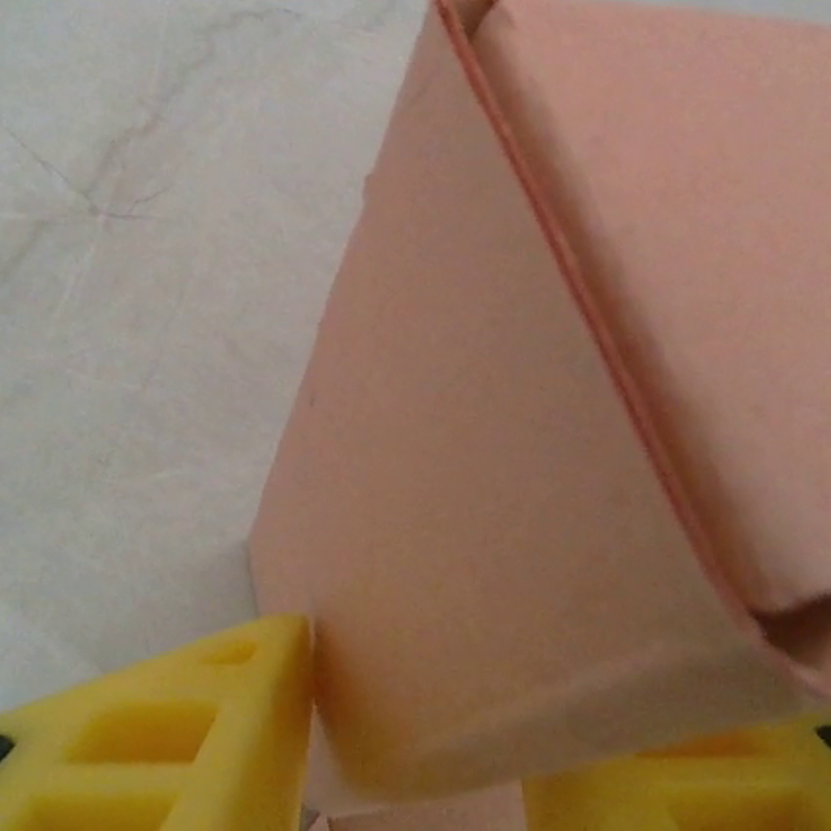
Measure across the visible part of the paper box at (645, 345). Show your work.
Actual span ≈ 5.0 cm
Edge pixels: (645, 8), (645, 745)
Span in the image = 745 - 8 = 737 px
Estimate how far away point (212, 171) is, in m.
0.156
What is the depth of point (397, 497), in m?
0.067
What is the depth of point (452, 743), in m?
0.063
